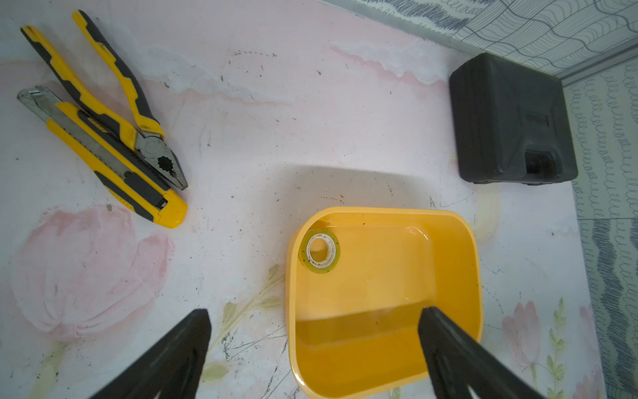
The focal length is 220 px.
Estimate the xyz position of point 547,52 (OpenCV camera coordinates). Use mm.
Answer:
(522, -299, 502)

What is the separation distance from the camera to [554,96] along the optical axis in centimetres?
40.5

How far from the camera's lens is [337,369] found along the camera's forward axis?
9.07 inches

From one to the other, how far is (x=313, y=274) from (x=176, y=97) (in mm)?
238

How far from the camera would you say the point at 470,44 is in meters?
0.466

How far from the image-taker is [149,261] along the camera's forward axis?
214 mm

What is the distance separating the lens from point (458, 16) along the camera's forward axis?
0.403 metres

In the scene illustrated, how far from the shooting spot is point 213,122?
250 millimetres

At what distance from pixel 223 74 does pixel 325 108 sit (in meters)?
0.130

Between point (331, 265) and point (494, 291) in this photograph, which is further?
point (494, 291)

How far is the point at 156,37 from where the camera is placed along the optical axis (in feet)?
0.786

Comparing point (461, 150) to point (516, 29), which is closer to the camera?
point (461, 150)

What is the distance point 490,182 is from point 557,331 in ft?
1.079

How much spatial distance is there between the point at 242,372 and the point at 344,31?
0.428m

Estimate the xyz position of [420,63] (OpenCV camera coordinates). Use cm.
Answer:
(18.0, -21.0, 38.4)

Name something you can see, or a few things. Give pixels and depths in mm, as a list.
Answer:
- utility knife (104, 155): 200 mm
- storage box (475, 276): 280 mm
- black hard case (511, 121): 347 mm

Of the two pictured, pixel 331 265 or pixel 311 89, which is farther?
pixel 311 89

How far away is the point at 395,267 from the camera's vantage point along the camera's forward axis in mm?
309
